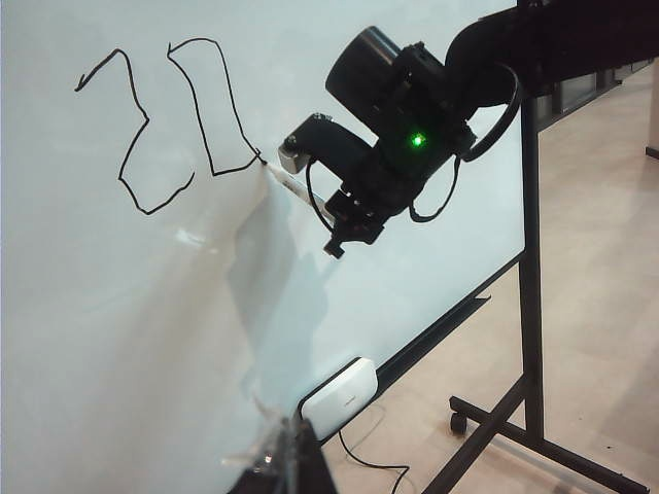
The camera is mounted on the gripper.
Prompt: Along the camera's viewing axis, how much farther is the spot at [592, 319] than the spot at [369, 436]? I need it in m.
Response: 0.29 metres.

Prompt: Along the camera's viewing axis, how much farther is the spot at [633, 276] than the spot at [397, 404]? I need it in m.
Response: 0.39 metres.

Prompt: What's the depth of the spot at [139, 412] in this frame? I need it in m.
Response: 0.48 metres.

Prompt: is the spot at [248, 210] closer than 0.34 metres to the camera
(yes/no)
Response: No.

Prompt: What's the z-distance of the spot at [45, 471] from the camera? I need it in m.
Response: 0.42 metres.

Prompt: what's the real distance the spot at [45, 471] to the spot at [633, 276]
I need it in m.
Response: 2.15 metres.

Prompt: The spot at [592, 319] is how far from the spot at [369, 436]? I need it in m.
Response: 0.96 metres.

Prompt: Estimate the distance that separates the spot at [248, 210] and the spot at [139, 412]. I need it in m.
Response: 0.24 metres.

